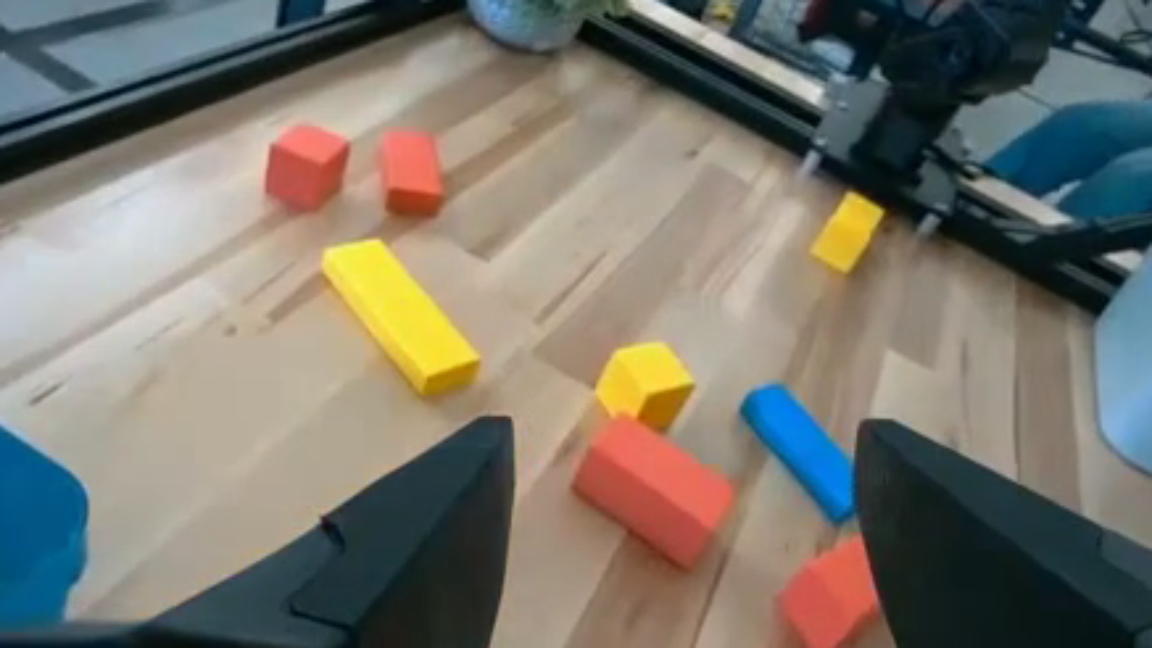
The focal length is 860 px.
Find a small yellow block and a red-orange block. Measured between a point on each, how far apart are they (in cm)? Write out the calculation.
Small yellow block: pixel (644, 388), depth ≈ 39.0 cm
Red-orange block: pixel (644, 478), depth ≈ 34.8 cm
Offset across the image ≈ 3.3 cm
Depth offset = 39.0 - 34.8 = 4.2 cm
Distance = √(offset across the image² + depth offset²) = √(3.3² + 4.2²) = 5.3 cm
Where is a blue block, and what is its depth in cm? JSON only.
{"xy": [794, 438], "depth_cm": 42.5}
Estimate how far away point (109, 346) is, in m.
0.340
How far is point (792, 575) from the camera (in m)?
0.375
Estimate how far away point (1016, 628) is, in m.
0.072
